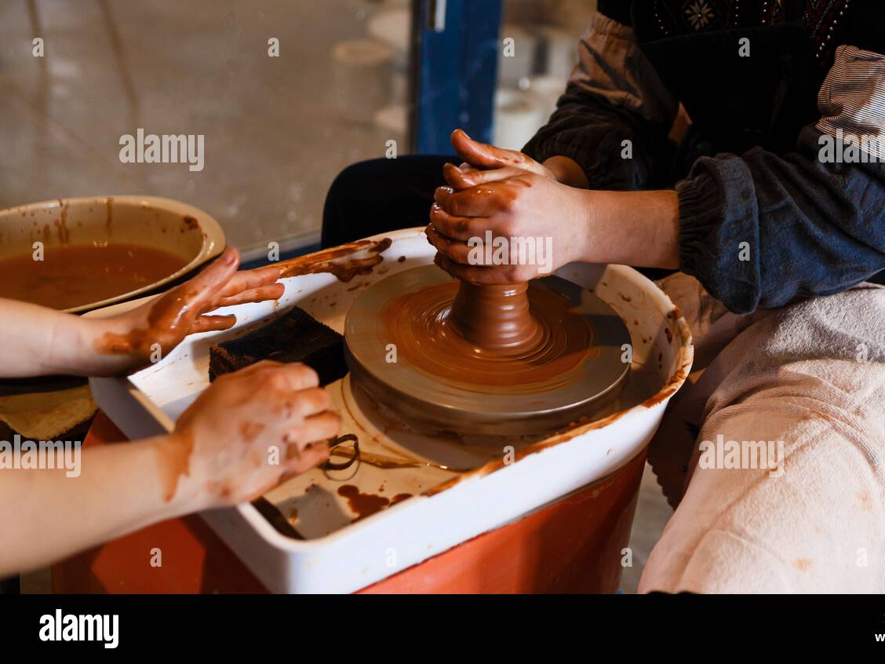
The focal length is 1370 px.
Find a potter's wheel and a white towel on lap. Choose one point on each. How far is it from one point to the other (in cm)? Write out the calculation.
Potter's wheel: pixel (475, 374), depth: about 136.2 cm
White towel on lap: pixel (827, 439), depth: about 126.8 cm
Difference across the image: about 33.4 cm
Depth difference = 136.2 - 126.8 = 9.4 cm
Straight-line distance = sqrt(difference across the image^2 + depth difference^2) = sqrt(33.4^2 + 9.4^2) = 34.7 cm
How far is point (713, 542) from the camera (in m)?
1.194
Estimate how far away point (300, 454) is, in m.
1.112
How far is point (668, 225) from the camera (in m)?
1.380
